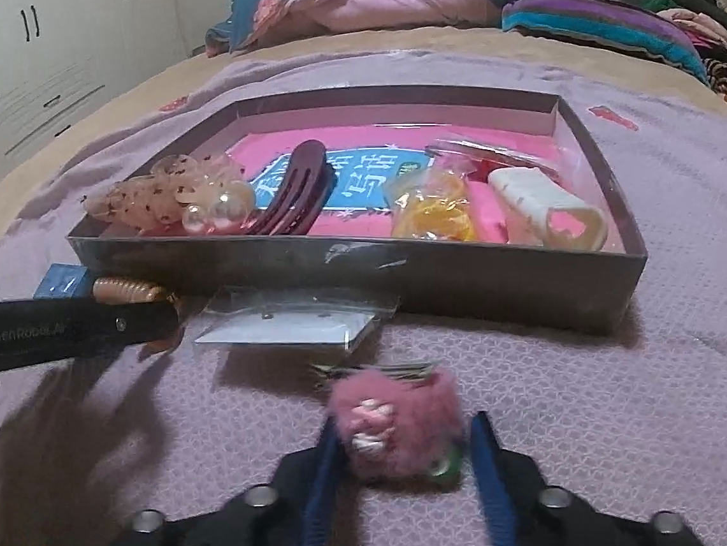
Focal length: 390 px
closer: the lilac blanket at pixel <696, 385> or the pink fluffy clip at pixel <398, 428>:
the pink fluffy clip
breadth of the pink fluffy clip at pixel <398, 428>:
4cm
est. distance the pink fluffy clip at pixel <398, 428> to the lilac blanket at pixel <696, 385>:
12cm
